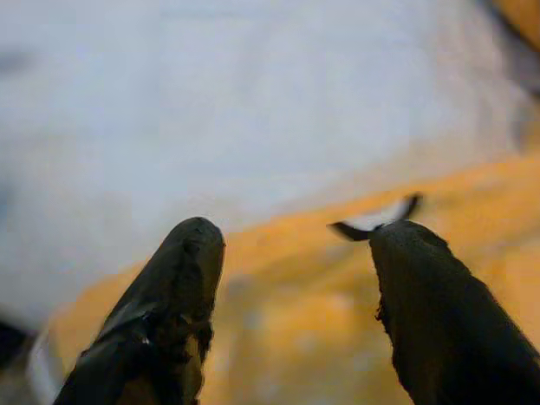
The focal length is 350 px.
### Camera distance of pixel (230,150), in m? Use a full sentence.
The range from the camera to pixel (230,150) is 0.202 m.

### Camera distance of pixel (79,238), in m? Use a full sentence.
The range from the camera to pixel (79,238) is 0.188 m.

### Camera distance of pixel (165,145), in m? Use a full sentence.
The range from the camera to pixel (165,145) is 0.202 m.

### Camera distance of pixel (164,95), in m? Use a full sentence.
The range from the camera to pixel (164,95) is 0.212 m.

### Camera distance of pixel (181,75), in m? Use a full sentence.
The range from the camera to pixel (181,75) is 0.218 m.

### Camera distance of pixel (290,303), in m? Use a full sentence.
The range from the camera to pixel (290,303) is 0.157 m.

